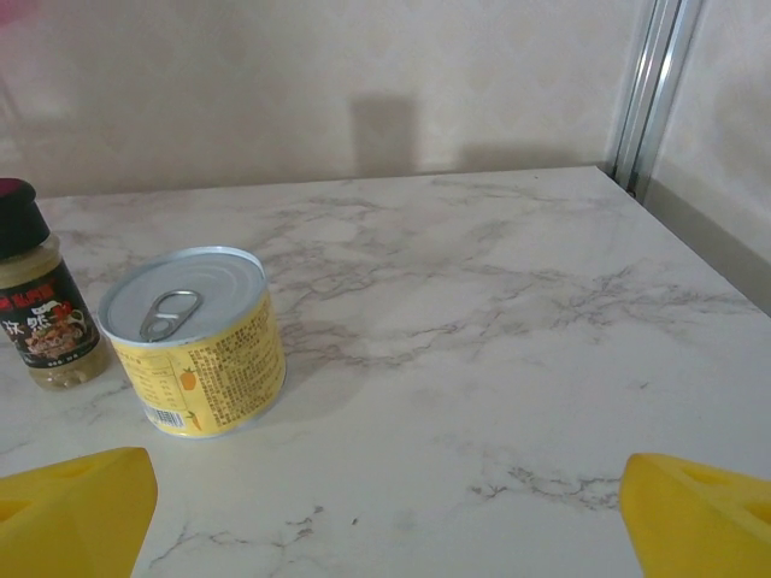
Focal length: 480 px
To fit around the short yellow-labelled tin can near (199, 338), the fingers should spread 0.069 metres.
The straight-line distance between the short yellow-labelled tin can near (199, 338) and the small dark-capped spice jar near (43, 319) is 0.099 metres.
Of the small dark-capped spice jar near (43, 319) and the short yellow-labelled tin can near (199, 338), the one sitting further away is the small dark-capped spice jar.
